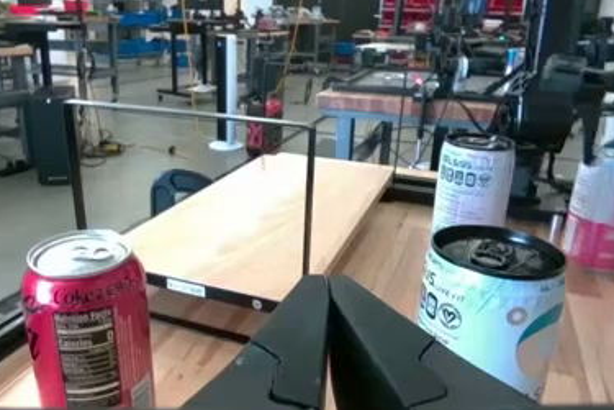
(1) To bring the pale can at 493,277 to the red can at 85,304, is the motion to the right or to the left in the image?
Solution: Left
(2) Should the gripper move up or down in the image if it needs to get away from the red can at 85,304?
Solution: Up
